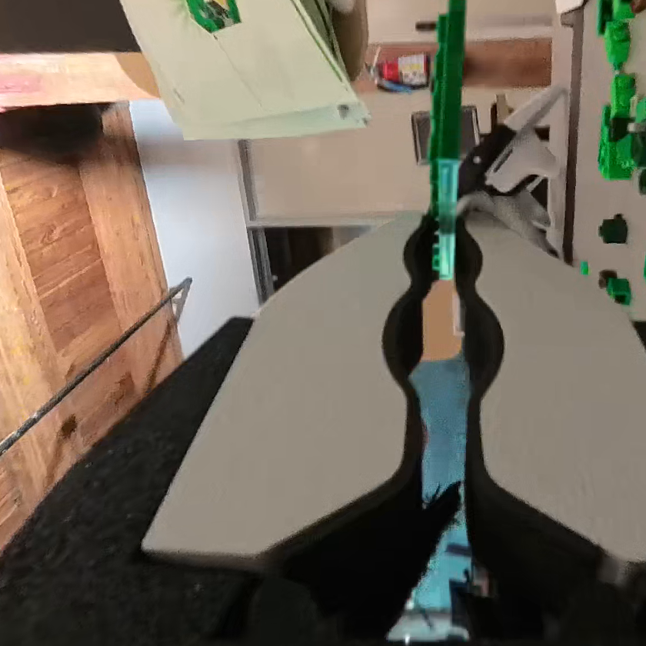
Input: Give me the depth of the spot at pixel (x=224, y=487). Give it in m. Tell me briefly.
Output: I'd estimate 0.075 meters.
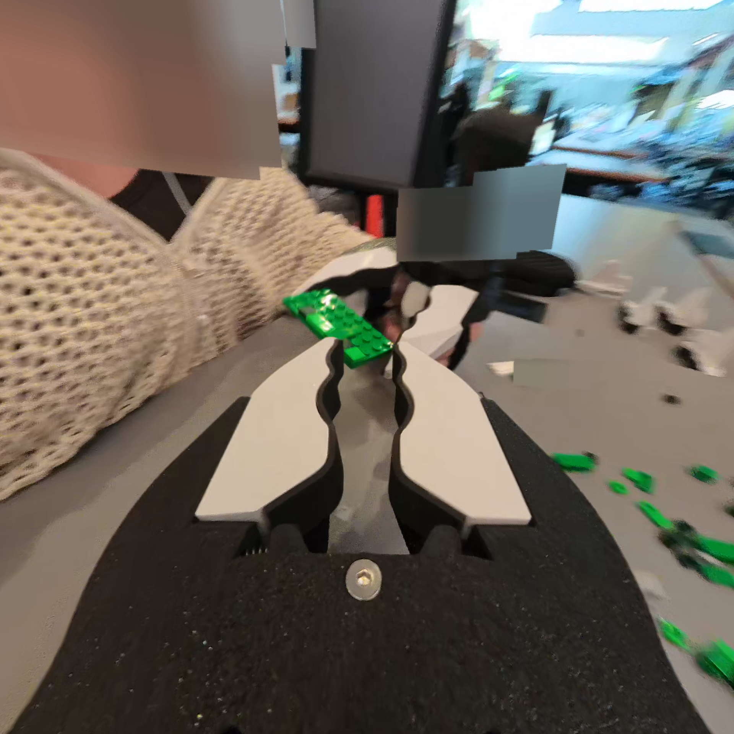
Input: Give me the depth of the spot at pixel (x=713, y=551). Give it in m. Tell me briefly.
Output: I'd estimate 0.181 meters.
